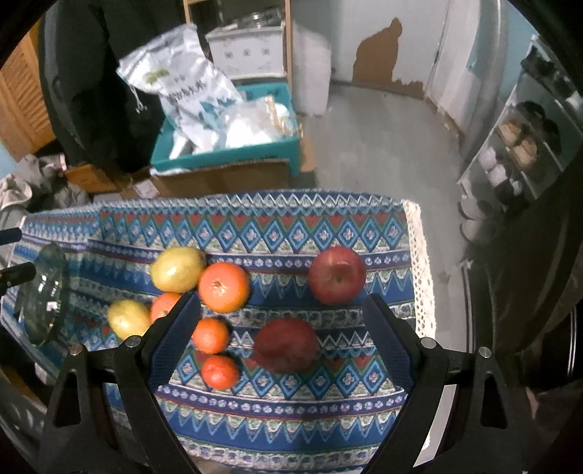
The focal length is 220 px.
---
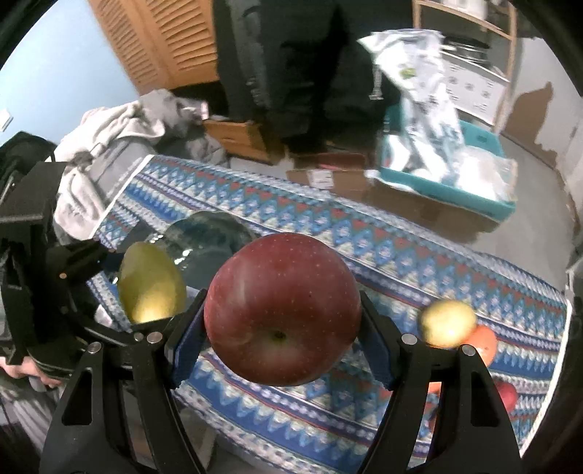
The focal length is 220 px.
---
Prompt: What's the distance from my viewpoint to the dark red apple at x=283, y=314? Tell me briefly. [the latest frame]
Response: Looks like 7.5 centimeters.

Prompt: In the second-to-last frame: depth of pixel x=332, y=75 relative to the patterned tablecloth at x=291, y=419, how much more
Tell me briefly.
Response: Pixel x=332, y=75 is 99.5 centimeters farther back.

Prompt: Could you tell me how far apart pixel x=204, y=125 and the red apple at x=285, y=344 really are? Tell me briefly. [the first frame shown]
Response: Somewhere around 51.1 centimeters.

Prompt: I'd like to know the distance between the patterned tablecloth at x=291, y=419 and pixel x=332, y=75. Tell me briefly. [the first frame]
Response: It's about 168.2 centimeters.

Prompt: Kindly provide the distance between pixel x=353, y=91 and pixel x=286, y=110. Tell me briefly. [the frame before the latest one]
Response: Looks like 104.5 centimeters.

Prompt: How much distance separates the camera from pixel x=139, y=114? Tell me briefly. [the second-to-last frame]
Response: Around 49.6 centimeters.

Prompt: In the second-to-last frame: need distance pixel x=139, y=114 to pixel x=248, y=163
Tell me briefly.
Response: Approximately 40.0 centimeters.

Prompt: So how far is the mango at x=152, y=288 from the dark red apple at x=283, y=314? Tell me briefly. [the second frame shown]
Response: I'd say 12.0 centimeters.

